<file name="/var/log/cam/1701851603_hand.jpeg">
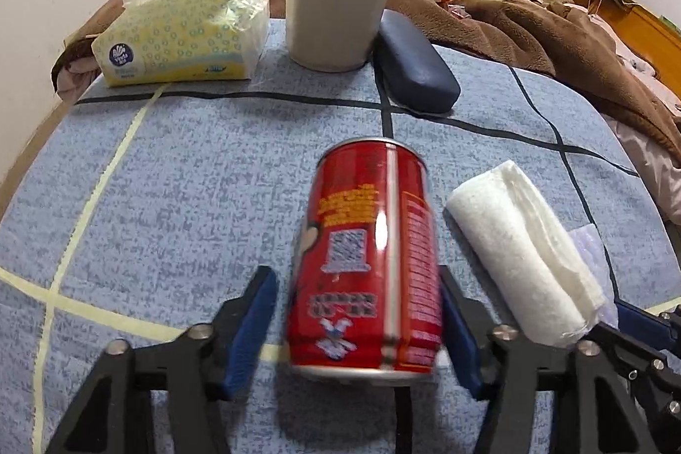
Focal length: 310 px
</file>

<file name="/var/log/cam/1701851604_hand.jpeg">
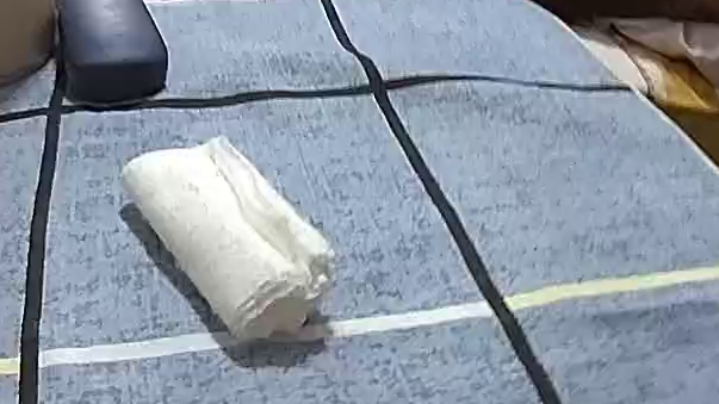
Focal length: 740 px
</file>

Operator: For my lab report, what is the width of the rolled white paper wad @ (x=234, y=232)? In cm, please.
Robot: around 4.4 centimetres
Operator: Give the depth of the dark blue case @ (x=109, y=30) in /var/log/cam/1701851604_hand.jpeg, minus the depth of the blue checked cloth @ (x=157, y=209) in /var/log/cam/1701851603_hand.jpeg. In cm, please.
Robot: 22.3 centimetres
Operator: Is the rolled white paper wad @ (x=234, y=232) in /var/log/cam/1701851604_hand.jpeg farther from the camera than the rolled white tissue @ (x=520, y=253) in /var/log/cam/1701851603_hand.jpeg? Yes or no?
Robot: yes
